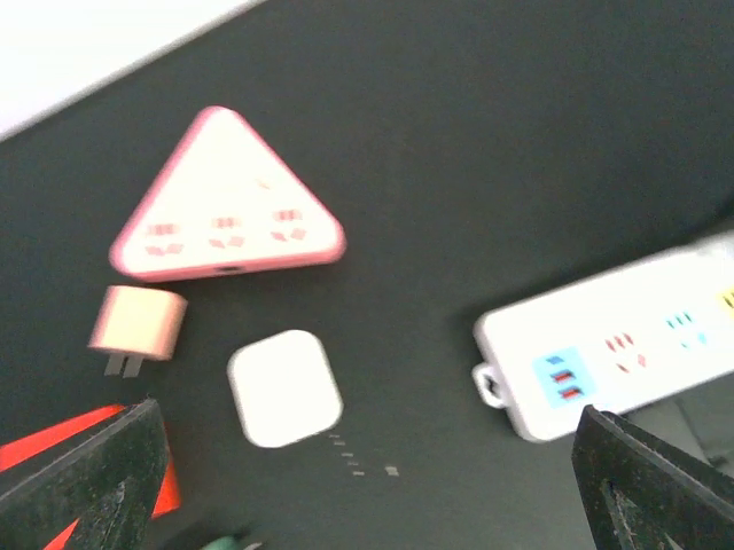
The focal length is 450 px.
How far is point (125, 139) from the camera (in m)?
0.378
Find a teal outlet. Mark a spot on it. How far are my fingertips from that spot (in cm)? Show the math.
Where the fingertips would meet: pixel (370, 433), depth ≈ 9.6 cm
Teal outlet: pixel (567, 383), depth ≈ 26.4 cm
Forward = object depth - fingertip depth = 26.4 - 9.6 = 16.8 cm
Right of the fingertips ≈ 11.7 cm
Down from the fingertips ≈ 2.9 cm
Straight-line distance = sqrt(forward^2 + right^2 + down^2) = sqrt(16.8^2 + 11.7^2 + 2.9^2) = 20.7 cm
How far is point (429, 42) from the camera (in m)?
0.410
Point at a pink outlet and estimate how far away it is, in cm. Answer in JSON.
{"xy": [225, 211], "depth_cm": 30.7}
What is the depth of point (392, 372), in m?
0.298
